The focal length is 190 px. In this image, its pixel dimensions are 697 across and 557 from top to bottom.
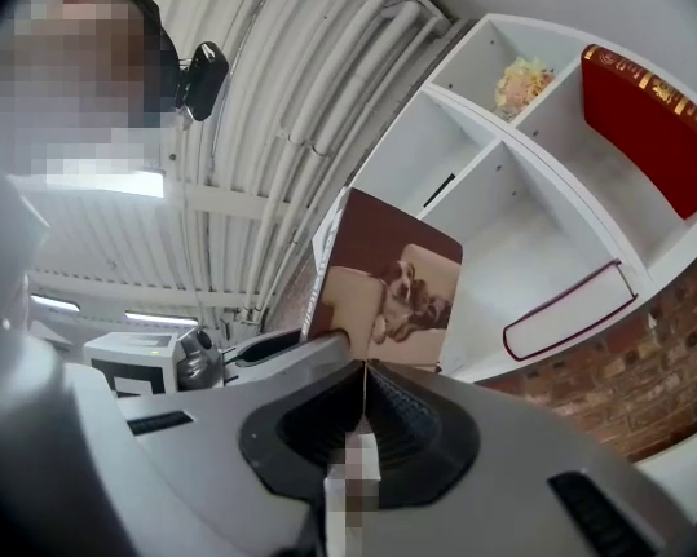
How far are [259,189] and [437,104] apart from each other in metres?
1.64

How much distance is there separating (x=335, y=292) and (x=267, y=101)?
61.38 inches

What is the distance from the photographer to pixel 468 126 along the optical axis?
1.118ft

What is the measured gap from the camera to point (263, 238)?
5.243 feet

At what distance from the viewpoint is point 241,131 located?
111.7 cm

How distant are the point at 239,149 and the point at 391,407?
179.4cm

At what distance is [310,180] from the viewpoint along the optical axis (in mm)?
1205

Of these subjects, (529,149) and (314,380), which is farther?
(529,149)

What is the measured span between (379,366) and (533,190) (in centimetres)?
49.1

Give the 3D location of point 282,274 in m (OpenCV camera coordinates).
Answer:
(-0.737, -0.039, 2.156)

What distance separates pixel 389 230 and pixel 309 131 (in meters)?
1.14

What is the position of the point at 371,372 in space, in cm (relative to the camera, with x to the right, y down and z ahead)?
(1.2, 5.1, 10.0)

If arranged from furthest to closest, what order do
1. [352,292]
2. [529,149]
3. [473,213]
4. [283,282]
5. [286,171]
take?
[283,282] > [286,171] > [473,213] > [529,149] > [352,292]

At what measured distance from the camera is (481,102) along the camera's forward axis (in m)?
0.37

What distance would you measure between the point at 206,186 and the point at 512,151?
1980mm

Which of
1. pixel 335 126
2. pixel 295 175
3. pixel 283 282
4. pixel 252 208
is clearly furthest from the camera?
pixel 283 282

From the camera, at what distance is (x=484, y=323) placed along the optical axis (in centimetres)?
45.2

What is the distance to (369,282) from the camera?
0.555ft

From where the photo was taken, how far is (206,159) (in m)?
1.22

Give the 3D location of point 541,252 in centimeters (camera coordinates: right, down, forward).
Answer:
(45.1, -5.5, 33.2)

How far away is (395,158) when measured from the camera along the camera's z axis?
1.811ft

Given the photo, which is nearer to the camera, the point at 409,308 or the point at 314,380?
the point at 314,380

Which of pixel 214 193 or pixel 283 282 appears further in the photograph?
pixel 283 282
